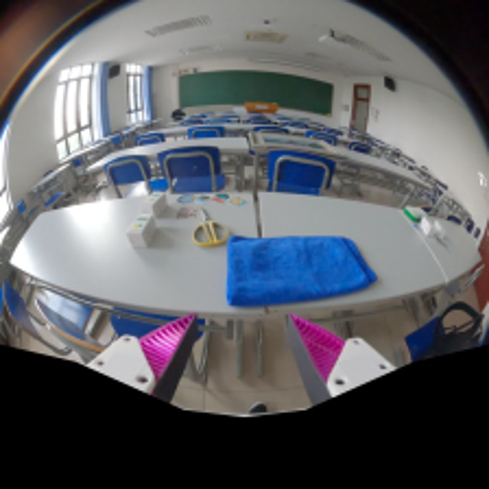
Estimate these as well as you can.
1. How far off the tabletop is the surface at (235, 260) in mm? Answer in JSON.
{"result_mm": 24}
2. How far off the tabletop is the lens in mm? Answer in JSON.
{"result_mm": 279}
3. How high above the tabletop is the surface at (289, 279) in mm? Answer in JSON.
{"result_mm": 20}
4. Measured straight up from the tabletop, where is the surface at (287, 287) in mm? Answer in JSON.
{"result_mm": 22}
